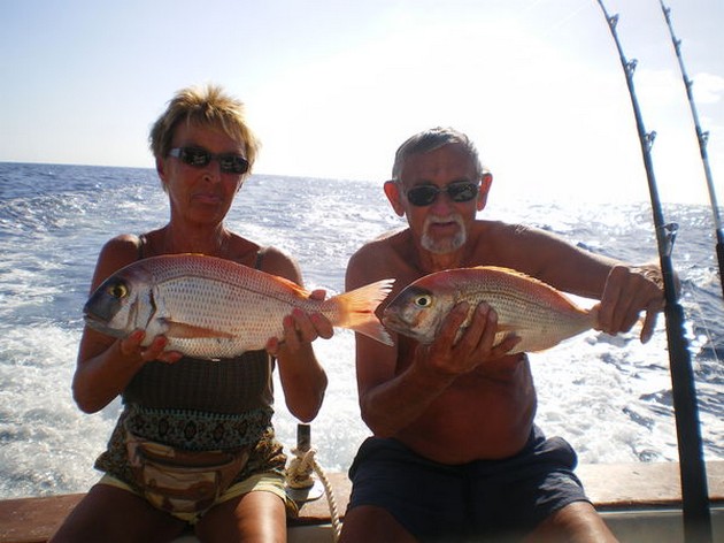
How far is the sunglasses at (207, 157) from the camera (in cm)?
140.2
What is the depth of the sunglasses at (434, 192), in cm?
145.7
